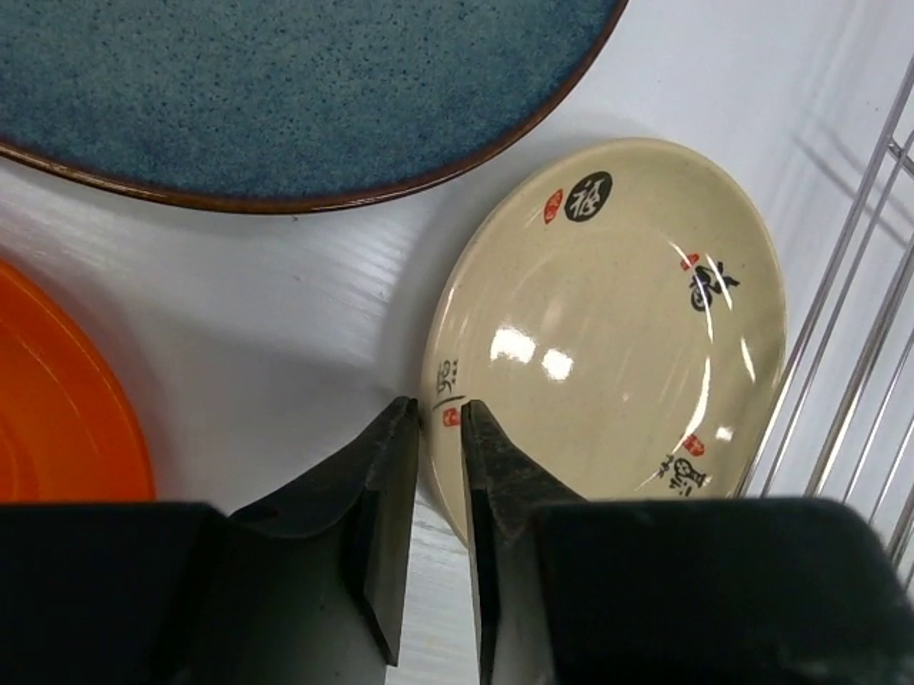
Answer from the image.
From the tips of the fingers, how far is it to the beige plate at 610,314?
75 mm
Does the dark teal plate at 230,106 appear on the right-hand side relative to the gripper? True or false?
false
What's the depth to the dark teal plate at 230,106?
118 mm
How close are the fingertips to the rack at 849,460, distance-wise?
245 mm
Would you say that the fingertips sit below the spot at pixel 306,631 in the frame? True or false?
false
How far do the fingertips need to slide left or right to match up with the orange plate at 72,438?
78 mm left
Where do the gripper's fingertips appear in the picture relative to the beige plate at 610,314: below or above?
below
